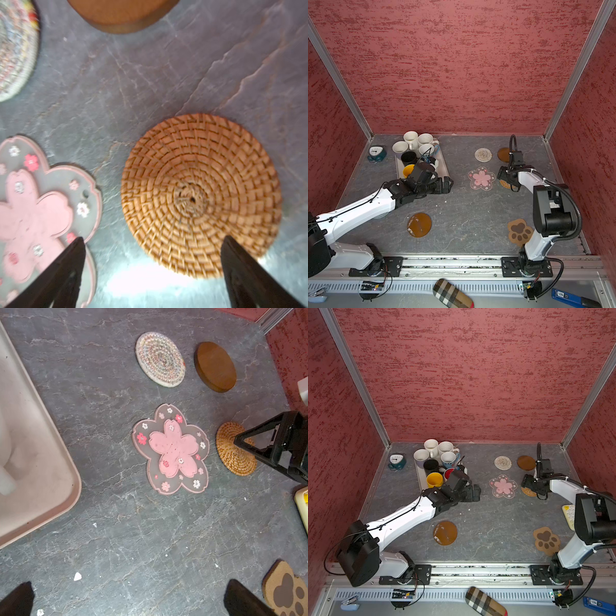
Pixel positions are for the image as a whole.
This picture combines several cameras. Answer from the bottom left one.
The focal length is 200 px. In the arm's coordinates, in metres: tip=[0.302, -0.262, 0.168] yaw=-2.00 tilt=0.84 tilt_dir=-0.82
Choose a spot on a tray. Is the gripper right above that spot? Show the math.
Tray: pixel (33, 493)
Where the gripper would land: (76, 564)
Error right in the picture ~ -0.055 m
Error up in the picture ~ 0.074 m
Picture right, in the arm's axes = (cos(yaw), sin(yaw)) = (cos(-2.00), sin(-2.00)) = (-0.416, -0.909)
Picture up, in the arm's axes = (-sin(yaw), cos(yaw)) = (0.909, -0.416)
Move = error right * picture right + error up * picture up = -0.055 * (-0.416, -0.909) + 0.074 * (0.909, -0.416) = (0.090, 0.019) m
Target = tip + move = (0.302, -0.262) + (0.090, 0.019) = (0.392, -0.243) m
Length of the move = sqrt(0.090**2 + 0.019**2) = 0.092 m
Lined up (within 0.02 m)? 0.092 >= 0.02, so no
